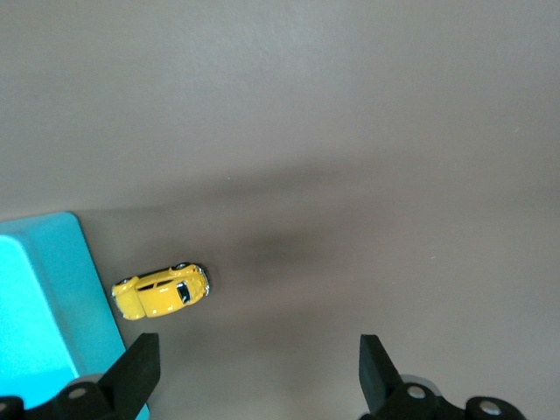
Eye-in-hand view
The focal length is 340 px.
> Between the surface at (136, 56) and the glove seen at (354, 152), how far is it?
not in frame
> What's the depth of the surface at (479, 373) in this frame?
roughly 477 mm
> What's the camera's distance to the surface at (456, 372)?
roughly 474 mm
